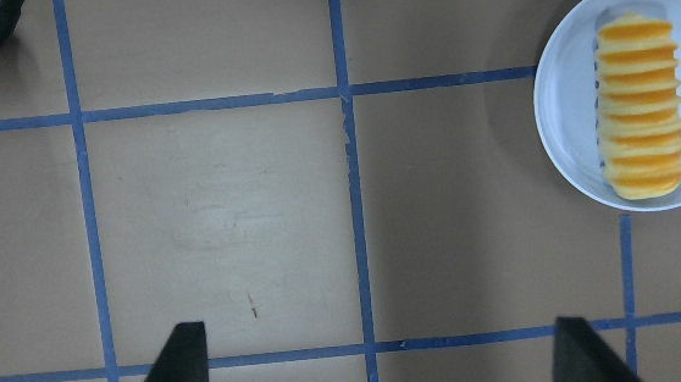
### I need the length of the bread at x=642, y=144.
15.1 cm

